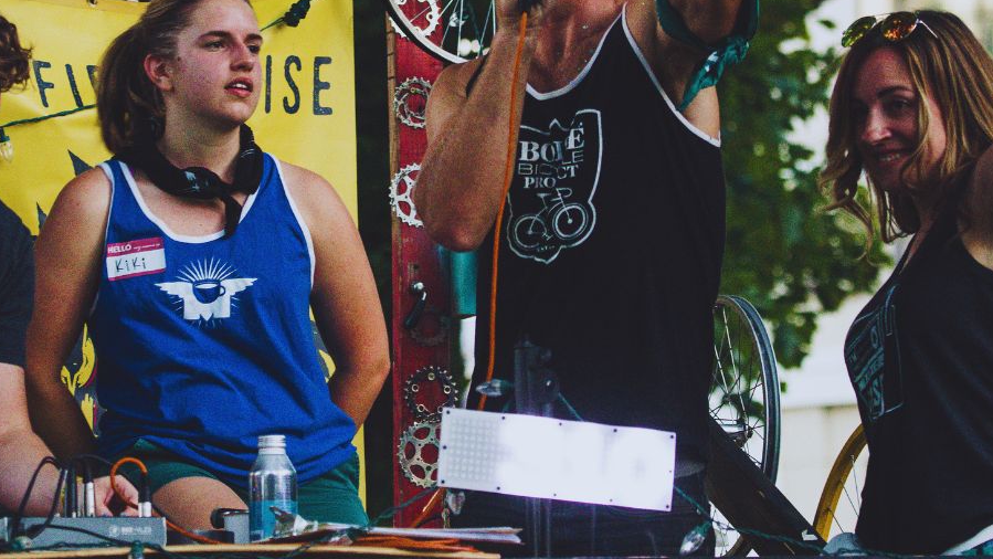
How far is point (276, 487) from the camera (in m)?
6.176
